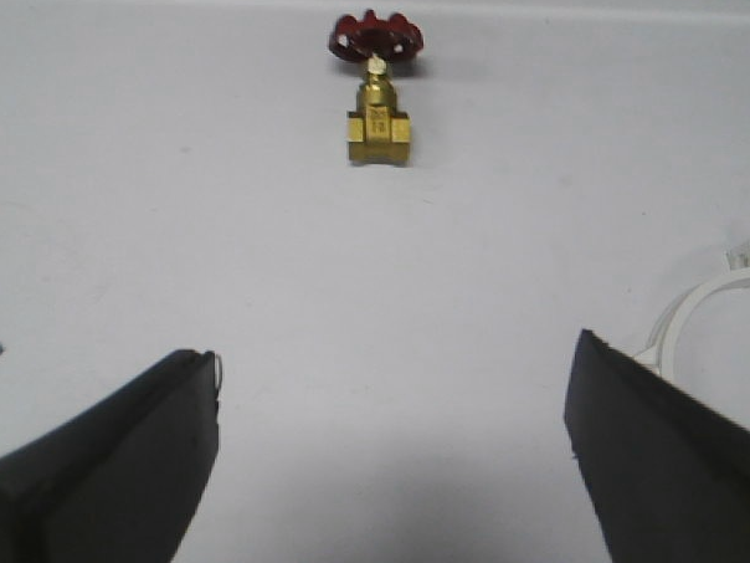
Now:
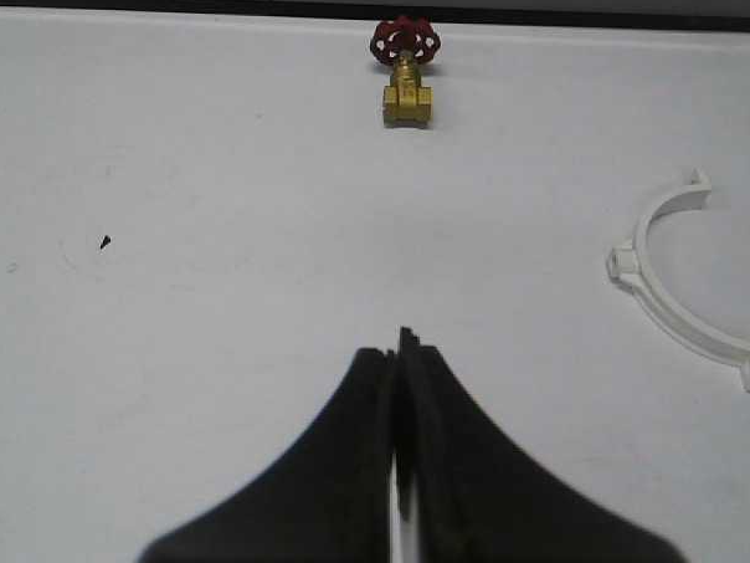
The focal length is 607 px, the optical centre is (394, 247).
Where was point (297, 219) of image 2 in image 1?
[235, 314]
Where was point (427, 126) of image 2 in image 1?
[405, 162]
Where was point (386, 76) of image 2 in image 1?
[353, 84]
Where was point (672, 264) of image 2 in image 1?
[703, 371]
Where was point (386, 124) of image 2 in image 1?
[352, 162]
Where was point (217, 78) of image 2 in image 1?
[131, 89]
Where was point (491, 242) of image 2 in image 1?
[478, 344]
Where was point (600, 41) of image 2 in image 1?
[641, 14]
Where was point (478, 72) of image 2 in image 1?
[476, 70]
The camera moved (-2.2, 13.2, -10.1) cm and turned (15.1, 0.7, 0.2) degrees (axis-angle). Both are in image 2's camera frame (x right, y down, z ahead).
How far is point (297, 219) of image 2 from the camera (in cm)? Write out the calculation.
In image 1: (235, 314)
Lens distortion: small
Corrected for the turn = (235, 314) rotated by (-15.1, -0.7, -0.2) degrees = (216, 486)
Parallax in y = 486 − 219 = 267 px
Pixels from centre = 486 − 247 = 239 px
Depth = (focal length × move down − pixels from centre × move ahead) ÷ parallax = (607 × 13.2 − 239 × (-10.1)) ÷ 267 = (8012.4 − (-2413.9)) ÷ 267 = 10426.3 ÷ 267 = 39.0 cm
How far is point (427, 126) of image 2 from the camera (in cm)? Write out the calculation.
In image 1: (405, 162)
Lens distortion: small
Corrected for the turn = (405, 162) rotated by (-15.1, -0.7, -0.2) degrees = (398, 323)
Parallax in y = 323 − 126 = 197 px
Pixels from centre = 323 − 247 = 76 px
Depth = (focal length × move down − pixels from centre × move ahead) ÷ parallax = (607 × 13.2 − 76 × (-10.1)) ÷ 197 = (8012.4 − (-767.6)) ÷ 197 = 8780 ÷ 197 = 44.6 cm
